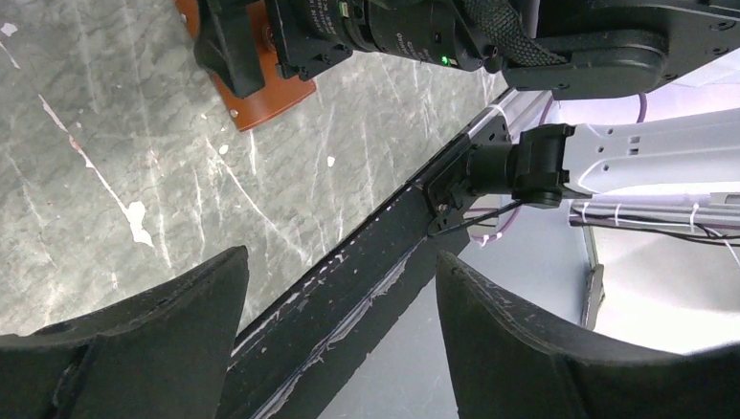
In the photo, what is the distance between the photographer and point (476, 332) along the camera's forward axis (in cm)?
9.9

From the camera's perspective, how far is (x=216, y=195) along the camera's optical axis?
319 mm

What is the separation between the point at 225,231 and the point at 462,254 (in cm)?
32.9

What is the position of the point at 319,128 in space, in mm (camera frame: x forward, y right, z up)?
(383, -47, 75)

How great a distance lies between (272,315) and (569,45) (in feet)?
0.985

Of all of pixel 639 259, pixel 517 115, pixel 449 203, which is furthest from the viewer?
pixel 639 259

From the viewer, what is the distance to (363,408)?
0.435 m

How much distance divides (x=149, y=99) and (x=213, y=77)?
0.051 meters

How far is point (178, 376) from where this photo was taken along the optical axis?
9.1cm

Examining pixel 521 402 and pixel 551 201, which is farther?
pixel 551 201

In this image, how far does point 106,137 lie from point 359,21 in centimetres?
18.5

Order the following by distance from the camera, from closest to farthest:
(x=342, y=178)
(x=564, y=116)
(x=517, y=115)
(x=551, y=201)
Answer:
(x=342, y=178)
(x=551, y=201)
(x=517, y=115)
(x=564, y=116)

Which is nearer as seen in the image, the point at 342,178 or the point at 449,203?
the point at 342,178

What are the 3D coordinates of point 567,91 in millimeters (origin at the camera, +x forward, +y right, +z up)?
(175, 83, 50)

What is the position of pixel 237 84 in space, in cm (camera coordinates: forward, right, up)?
(24.6, -8.0, 7.5)

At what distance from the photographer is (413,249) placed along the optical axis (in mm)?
478

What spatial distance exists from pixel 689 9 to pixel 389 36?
4.60 inches

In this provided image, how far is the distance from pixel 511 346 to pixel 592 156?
1.288 ft

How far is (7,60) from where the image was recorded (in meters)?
0.230

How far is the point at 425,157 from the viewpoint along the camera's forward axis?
19.38 inches

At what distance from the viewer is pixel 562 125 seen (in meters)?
0.446

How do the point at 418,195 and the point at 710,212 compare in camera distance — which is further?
the point at 710,212

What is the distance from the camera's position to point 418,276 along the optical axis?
48.5 centimetres
